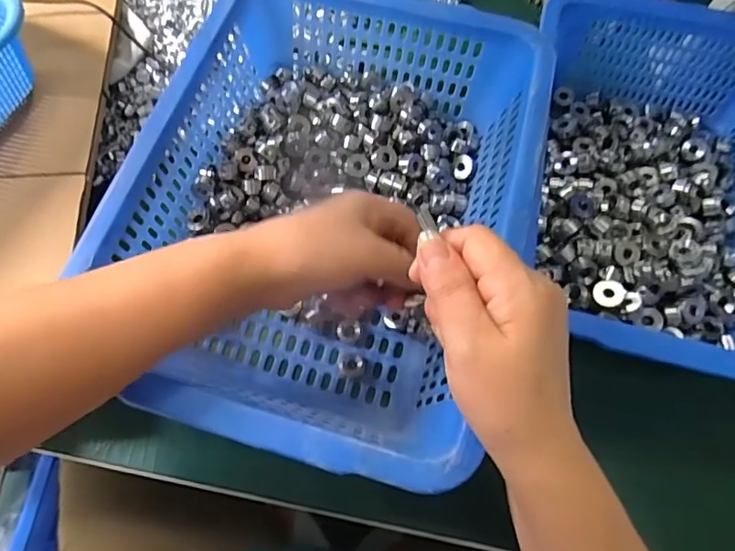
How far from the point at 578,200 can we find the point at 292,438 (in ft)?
0.953

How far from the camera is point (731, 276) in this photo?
44.1cm

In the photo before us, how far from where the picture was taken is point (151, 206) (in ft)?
1.220

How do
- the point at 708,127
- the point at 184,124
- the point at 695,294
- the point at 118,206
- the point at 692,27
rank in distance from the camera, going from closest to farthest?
the point at 118,206 → the point at 184,124 → the point at 695,294 → the point at 692,27 → the point at 708,127

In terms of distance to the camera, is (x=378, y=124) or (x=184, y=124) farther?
(x=378, y=124)

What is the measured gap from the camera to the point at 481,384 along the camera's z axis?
24.7 centimetres

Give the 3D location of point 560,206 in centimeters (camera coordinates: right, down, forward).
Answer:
(15.8, -5.8, 44.3)

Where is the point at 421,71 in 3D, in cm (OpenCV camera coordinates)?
(4.8, -18.2, 46.2)

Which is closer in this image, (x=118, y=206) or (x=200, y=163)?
(x=118, y=206)

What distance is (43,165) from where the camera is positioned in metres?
0.392

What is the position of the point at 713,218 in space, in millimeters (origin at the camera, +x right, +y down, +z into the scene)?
(284, -48, 456)

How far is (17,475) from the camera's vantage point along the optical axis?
2.314 ft

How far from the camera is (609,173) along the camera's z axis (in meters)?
0.457

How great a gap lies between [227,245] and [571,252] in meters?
0.263

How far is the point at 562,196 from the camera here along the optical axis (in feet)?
1.439

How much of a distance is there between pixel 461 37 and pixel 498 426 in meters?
0.322

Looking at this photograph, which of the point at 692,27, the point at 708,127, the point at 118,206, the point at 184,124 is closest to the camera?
the point at 118,206

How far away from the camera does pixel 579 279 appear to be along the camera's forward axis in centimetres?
40.6

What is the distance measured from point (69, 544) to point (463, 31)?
57.9 centimetres

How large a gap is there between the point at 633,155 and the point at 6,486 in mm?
844

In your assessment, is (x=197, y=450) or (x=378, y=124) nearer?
(x=197, y=450)

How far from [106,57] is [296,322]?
0.973ft

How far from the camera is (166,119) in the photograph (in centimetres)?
36.4
